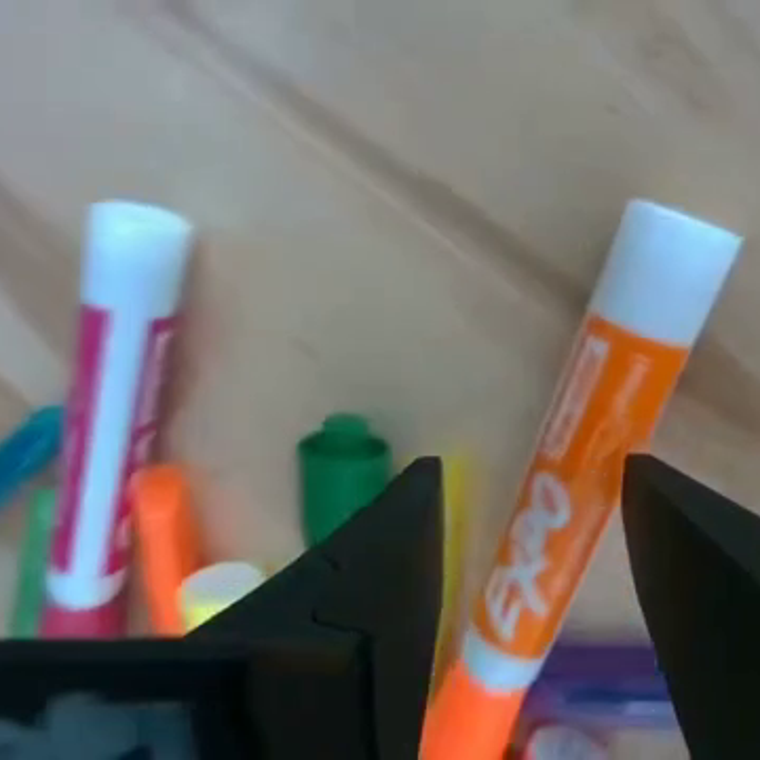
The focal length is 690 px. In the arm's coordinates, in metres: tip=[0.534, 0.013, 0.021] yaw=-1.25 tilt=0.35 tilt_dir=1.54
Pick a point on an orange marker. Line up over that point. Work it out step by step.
Orange marker: pixel (566, 503)
Spot straight below the gripper: (559, 477)
Error right in the picture ≈ 0.002 m
Error up in the picture ≈ -0.005 m
Picture right, in the arm's axes = (cos(yaw), sin(yaw)) = (cos(-1.25), sin(-1.25)) = (0.315, -0.949)
Picture up, in the arm's axes = (-sin(yaw), cos(yaw)) = (0.949, 0.315)
Move = error right × picture right + error up × picture up = 0.002 × (0.315, -0.949) + (-0.005) × (0.949, 0.315) = (-0.004, -0.003) m
New position = tip + move = (0.534, 0.013) + (-0.004, -0.003) = (0.530, 0.010) m
Distance to move = √((-0.004)² + (-0.003)²) = 0.005 m
Lined up before the move (within 0.02 m)? 0.005 < 0.02, so yes
